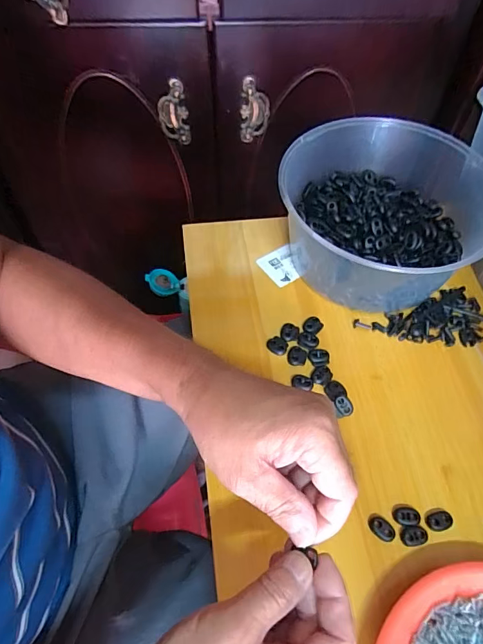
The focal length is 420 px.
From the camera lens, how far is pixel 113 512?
39.9 cm

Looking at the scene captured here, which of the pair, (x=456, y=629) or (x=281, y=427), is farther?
(x=456, y=629)

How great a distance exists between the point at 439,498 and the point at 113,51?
621mm

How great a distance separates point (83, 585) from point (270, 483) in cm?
24.6

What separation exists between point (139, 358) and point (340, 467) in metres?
0.15

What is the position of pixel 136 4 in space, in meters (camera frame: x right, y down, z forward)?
(-0.118, -0.353, 0.509)

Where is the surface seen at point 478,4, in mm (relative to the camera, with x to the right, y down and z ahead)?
(296, -391, 550)

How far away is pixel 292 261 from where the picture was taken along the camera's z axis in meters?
0.50

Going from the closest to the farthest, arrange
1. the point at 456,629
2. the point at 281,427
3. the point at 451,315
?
1. the point at 281,427
2. the point at 456,629
3. the point at 451,315

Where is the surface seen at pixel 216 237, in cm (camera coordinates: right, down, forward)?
(-3.0, -10.0, 52.5)

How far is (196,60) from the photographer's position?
565 millimetres

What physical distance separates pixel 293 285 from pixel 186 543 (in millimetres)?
312

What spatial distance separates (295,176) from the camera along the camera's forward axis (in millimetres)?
471

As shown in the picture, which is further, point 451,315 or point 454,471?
point 451,315

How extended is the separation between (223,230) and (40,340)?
27.2cm

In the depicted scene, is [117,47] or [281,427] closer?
[281,427]

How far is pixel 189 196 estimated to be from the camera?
738mm

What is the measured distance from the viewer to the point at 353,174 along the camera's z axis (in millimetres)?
534

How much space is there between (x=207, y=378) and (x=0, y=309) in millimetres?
188

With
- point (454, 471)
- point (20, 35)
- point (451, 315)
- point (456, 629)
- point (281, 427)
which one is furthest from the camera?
point (20, 35)

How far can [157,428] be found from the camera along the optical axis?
0.47 m

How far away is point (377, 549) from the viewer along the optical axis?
1.055 feet

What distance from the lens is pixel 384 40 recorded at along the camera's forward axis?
0.57 meters
